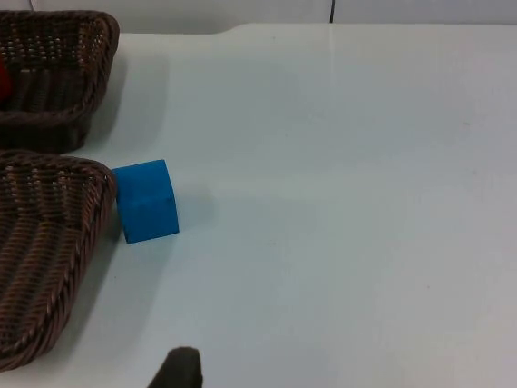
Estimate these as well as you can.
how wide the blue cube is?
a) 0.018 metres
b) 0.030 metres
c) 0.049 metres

c)

